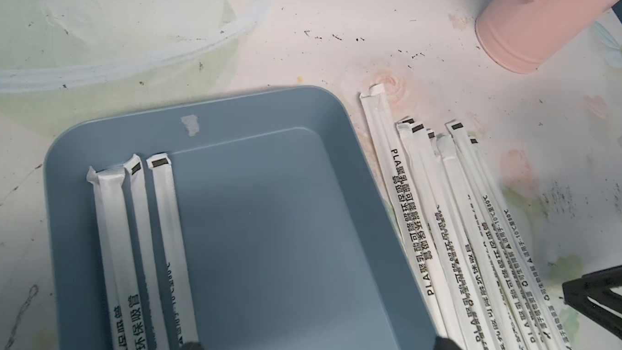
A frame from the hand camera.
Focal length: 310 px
In which direction and by how much should the end effector translate sideways to align with the storage box located at (291, 247)?
Answer:
17 mm to the left
Along the gripper's pointing direction, how far is the fingertip plane from the storage box located at (291, 247)?
[A] 52 mm [B] 109 mm
Answer:
[B] 109 mm
